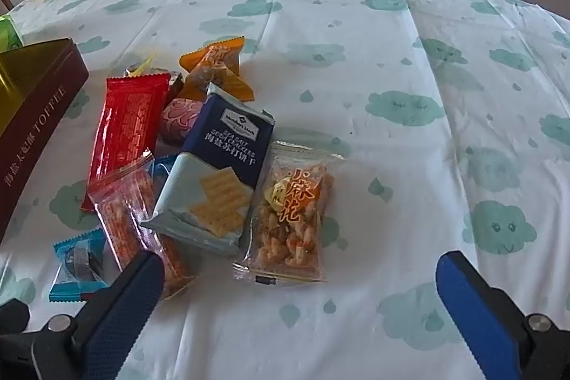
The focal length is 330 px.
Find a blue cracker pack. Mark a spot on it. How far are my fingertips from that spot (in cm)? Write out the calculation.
Where the fingertips would meet: pixel (301, 245), depth: about 12.9 cm
Blue cracker pack: pixel (207, 194), depth: about 19.4 cm
Forward = object depth - fingertip depth = 19.4 - 12.9 = 6.5 cm
Right of the fingertips: about -5.6 cm
Down from the fingertips: about -1.2 cm
Straight-line distance = sqrt(forward^2 + right^2 + down^2) = sqrt(6.5^2 + (-5.6)^2 + (-1.2)^2) = 8.7 cm
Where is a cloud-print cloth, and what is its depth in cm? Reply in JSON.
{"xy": [486, 133], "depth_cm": 26.1}
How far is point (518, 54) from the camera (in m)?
0.35
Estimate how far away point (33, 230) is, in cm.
19.8
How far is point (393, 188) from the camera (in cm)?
22.7
